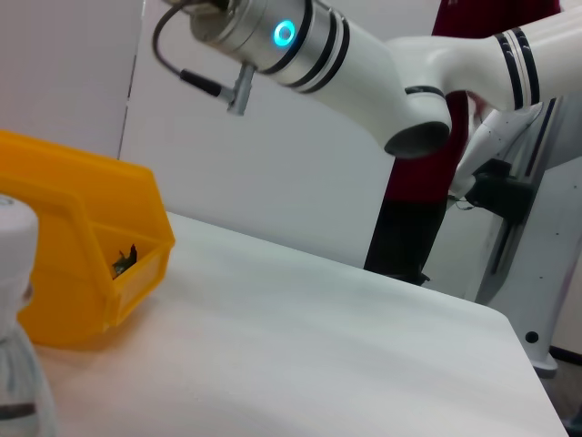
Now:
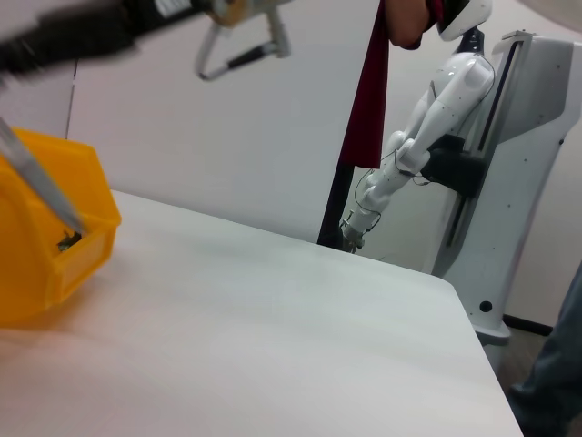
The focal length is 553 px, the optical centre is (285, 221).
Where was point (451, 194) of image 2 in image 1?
[496, 220]
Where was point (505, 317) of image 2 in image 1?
[551, 348]
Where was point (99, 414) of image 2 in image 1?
out of view
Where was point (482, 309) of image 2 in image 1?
[528, 339]
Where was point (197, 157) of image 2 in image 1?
[245, 178]
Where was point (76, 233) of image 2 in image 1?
[132, 254]
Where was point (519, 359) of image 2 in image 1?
[566, 393]
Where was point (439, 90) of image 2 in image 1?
[485, 114]
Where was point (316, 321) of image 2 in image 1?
[369, 352]
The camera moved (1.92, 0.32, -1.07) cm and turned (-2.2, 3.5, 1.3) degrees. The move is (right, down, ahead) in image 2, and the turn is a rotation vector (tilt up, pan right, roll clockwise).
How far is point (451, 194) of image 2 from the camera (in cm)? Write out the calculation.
Match in image 1: (496, 220)
Lens distortion: small
Without the rotation = (496, 220) rotated by (2.2, -3.5, -1.3) degrees = (458, 195)
Parallax in x = 458 - 451 = 7 px, too small to triangulate
Depth by eye ≈ 203.2 cm
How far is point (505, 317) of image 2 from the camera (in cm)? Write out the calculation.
Match in image 1: (551, 348)
Lens distortion: small
Without the rotation = (551, 348) rotated by (2.2, -3.5, -1.3) degrees = (511, 317)
Parallax in x = 511 - 505 = 6 px, too small to triangulate
Depth by eye ≈ 291.7 cm
